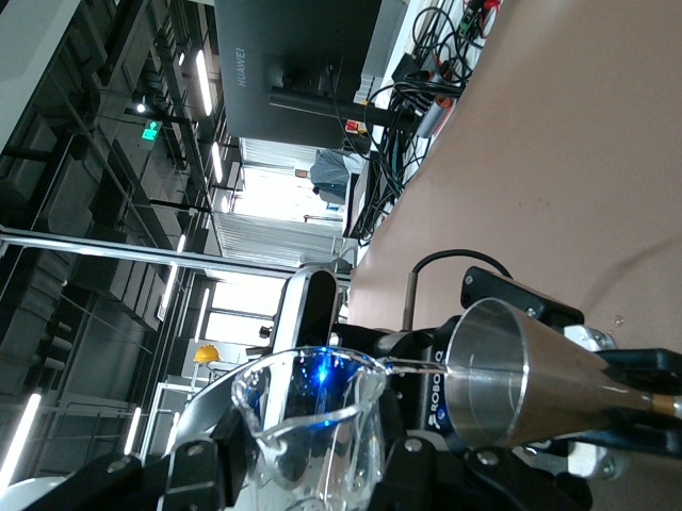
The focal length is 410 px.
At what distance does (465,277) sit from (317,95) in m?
0.783

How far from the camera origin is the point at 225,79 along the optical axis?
3.156ft

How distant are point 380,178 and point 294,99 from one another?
0.985 feet

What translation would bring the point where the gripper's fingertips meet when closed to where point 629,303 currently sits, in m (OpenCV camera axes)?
(0.198, -0.029, 0.104)

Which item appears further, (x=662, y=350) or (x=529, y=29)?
(x=529, y=29)

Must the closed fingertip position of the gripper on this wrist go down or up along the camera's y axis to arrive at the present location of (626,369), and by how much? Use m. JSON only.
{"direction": "up", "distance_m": 0.020}

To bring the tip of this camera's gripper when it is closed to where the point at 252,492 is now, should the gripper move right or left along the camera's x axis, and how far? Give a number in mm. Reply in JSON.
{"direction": "left", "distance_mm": 20}

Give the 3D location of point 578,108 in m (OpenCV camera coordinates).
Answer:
(0.199, -0.127, 0.347)

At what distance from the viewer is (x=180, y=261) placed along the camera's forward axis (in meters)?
1.375

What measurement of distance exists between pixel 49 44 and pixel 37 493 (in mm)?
3453

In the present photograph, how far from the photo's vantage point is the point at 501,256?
441 millimetres

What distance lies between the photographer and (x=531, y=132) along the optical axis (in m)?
0.417

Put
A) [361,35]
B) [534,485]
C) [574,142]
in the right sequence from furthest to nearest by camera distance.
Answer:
[361,35]
[574,142]
[534,485]

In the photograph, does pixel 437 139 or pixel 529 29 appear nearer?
pixel 529 29

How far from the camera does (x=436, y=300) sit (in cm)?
61.1

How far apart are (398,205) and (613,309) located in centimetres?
67.6

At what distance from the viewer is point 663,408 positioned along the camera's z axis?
140 millimetres

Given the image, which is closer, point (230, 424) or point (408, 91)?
point (230, 424)

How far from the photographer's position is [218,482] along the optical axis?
0.100 metres

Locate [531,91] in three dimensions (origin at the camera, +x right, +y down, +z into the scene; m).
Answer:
(0.196, -0.174, 0.428)

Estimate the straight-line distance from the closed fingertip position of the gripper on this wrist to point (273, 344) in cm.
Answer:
10.5

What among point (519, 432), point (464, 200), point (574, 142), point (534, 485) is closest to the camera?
point (534, 485)

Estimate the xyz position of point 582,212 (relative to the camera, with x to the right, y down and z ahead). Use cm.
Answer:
(18.9, -3.6, 32.4)

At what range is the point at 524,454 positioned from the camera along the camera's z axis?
0.179 meters

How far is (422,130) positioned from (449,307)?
381mm

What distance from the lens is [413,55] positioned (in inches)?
34.56

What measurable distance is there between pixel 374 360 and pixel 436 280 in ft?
1.598
